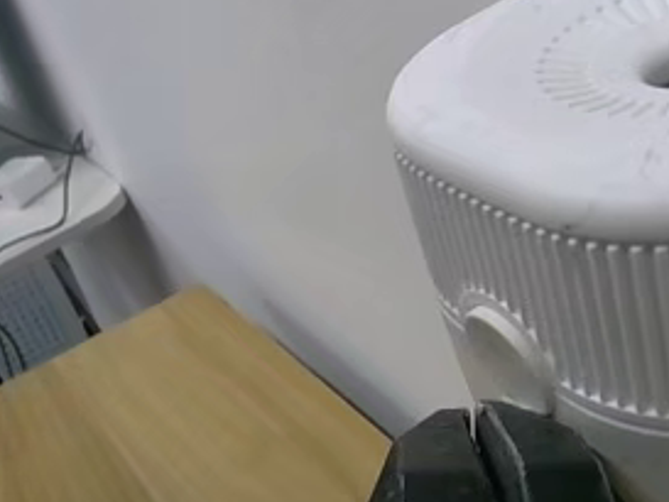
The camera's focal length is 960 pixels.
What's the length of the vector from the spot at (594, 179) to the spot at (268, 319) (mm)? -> Estimated: 548 mm.
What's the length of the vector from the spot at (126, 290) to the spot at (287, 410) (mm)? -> Estimated: 484 mm.
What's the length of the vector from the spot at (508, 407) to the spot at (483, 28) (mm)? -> Estimated: 43 mm.
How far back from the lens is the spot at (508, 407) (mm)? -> About 92 mm.
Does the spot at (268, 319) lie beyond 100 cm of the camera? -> No
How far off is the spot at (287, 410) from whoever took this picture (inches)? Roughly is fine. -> Approximately 19 in.
